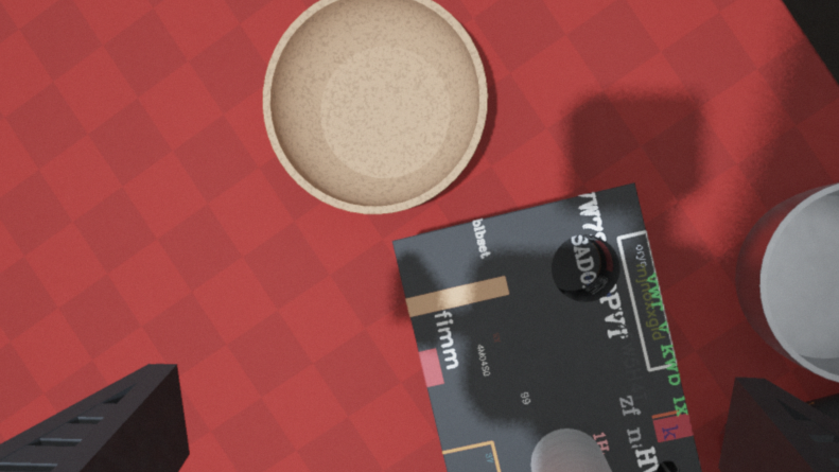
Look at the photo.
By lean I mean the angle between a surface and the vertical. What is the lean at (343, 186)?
36 degrees
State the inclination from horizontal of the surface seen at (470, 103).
59 degrees
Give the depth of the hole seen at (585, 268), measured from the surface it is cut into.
2.1 in
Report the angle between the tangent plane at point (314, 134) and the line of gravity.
47 degrees
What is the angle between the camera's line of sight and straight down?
7 degrees
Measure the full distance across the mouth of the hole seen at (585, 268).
1.2 in
